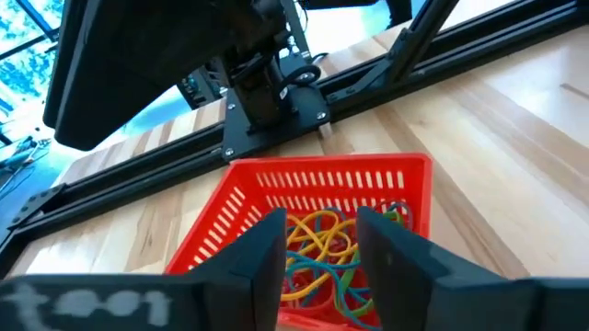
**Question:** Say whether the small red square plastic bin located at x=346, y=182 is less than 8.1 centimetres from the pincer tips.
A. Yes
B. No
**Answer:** B

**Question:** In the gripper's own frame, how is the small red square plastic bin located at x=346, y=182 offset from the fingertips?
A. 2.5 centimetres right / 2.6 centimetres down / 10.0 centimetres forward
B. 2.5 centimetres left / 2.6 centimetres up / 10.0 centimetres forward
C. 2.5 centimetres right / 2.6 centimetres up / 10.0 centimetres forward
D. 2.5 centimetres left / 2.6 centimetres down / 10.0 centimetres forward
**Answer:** A

